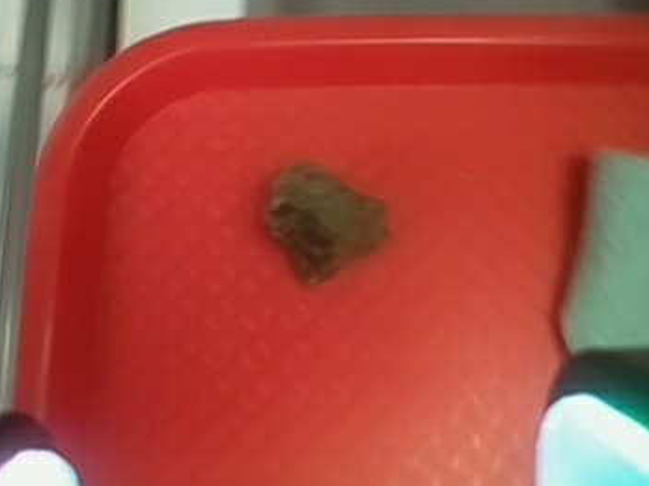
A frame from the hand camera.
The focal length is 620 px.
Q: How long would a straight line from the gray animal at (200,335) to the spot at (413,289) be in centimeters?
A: can't see any gray animal
